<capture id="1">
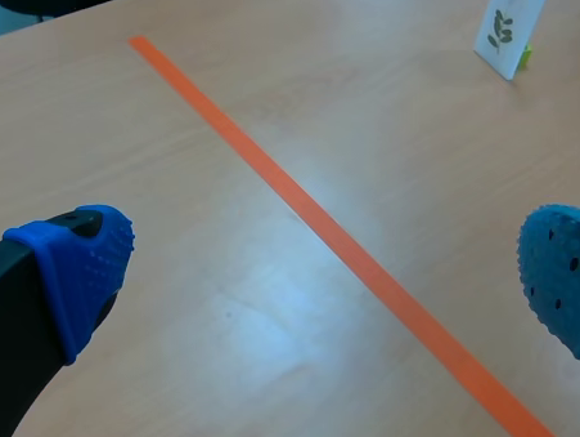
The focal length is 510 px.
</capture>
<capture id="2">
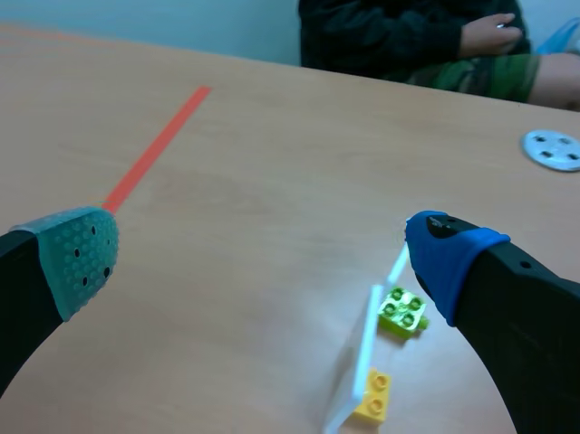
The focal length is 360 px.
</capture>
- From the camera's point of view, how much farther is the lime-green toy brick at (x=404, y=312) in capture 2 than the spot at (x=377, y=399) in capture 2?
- about 1.6 inches
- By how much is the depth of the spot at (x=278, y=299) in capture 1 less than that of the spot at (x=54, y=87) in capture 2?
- 6.9 inches
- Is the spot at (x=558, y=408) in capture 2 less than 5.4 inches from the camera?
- yes
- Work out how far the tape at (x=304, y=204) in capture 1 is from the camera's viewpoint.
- about 15.8 inches
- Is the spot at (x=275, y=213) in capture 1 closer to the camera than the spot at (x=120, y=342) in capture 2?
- no
